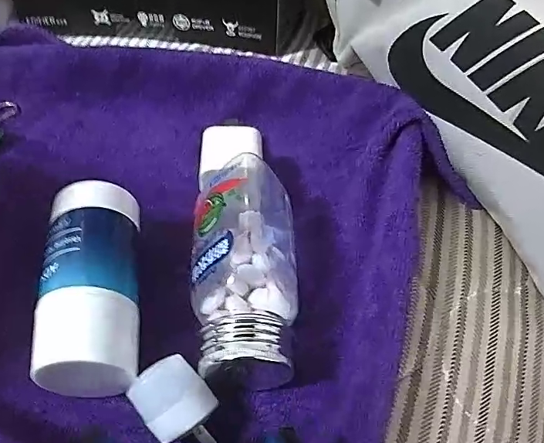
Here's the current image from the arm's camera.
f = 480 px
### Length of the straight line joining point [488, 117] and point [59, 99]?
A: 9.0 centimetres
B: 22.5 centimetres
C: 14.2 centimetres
B: 22.5 centimetres

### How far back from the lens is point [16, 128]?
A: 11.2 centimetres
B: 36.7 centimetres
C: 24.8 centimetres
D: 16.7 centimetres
C: 24.8 centimetres

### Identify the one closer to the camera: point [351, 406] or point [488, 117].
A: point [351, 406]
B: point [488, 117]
A: point [351, 406]

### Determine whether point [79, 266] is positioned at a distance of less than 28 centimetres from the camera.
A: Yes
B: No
A: Yes

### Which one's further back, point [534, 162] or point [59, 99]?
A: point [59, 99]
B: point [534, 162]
A: point [59, 99]

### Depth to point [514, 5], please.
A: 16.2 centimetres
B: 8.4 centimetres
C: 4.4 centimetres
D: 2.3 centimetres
A: 16.2 centimetres

